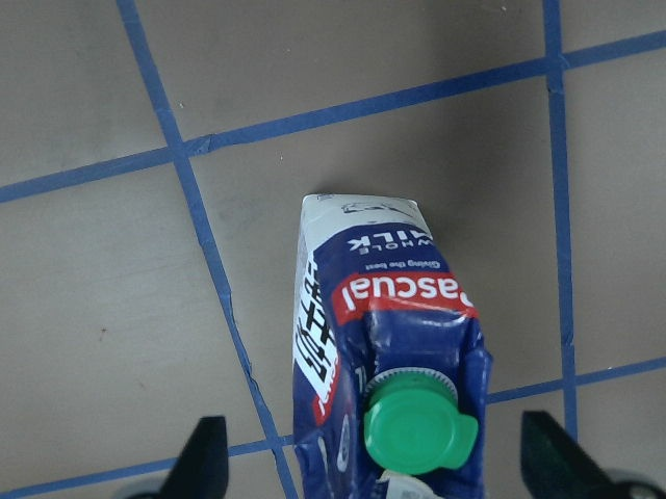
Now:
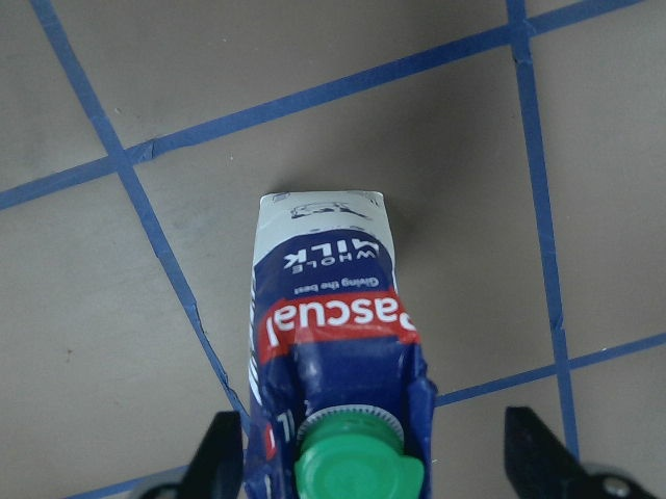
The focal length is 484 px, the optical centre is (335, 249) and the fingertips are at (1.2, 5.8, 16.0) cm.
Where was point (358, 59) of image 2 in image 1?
[407, 77]
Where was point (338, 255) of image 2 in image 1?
[400, 241]
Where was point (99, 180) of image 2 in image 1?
[156, 168]
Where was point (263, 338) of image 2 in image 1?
[340, 304]
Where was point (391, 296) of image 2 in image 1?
[452, 277]
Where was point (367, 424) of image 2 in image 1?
[430, 384]
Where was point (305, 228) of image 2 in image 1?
[362, 220]
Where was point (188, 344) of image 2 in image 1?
[218, 332]
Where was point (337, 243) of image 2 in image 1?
[397, 233]
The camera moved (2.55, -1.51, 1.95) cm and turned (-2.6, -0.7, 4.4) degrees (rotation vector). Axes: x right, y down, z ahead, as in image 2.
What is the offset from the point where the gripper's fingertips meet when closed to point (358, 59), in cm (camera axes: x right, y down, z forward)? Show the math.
In image 1: (407, 77)
Lens distortion: small
With the camera's turn undone = (407, 77) rotated by (2.6, 0.7, -4.4) degrees = (400, 46)
Shift in x = 400 − 358 = 42 px
Pixels from centre = 400 − 335 = 65 px
Depth = (focal length × move right − pixels from centre × move ahead) ÷ shift = (484 × 2.55 − 65 × 1.95) ÷ 42 = (1234.2 − 126.75) ÷ 42 = 1107.45 ÷ 42 = 26.4 cm
Right of the camera = (x − centre x) × depth ÷ focal length = (358 − 335) × 26.4 ÷ 484 = 1.3 cm
Down from the camera = (y − centre y) × depth ÷ focal length = (59 − 249) × 26.4 ÷ 484 = -10.4 cm
From the fingertips = (right, down, depth) − fingertips = (1.3, -10.4, 26.4) − (1.2, 5.8, 16.0) = (0.1, -16.2, 10.4) cm
Between the fingers? no
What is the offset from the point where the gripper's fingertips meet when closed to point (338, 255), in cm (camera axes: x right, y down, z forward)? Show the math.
In image 1: (400, 241)
Lens distortion: small
With the camera's turn undone = (400, 241) rotated by (2.6, 0.7, -4.4) degrees = (405, 214)
Shift in x = 405 − 338 = 67 px
Pixels from centre = 405 − 335 = 70 px
Depth = (focal length × move right − pixels from centre × move ahead) ÷ shift = (484 × 2.55 − 70 × 1.95) ÷ 67 = (1234.2 − 136.5) ÷ 67 = 1097.7 ÷ 67 = 16.4 cm
Right of the camera = (x − centre x) × depth ÷ focal length = (338 − 335) × 16.4 ÷ 484 = 0.1 cm
Down from the camera = (y − centre y) × depth ÷ focal length = (255 − 249) × 16.4 ÷ 484 = 0.2 cm
From the fingertips = (right, down, depth) − fingertips = (0.1, 0.2, 16.4) − (1.2, 5.8, 16.0) = (-1.1, -5.6, 0.4) cm
Between the fingers? no
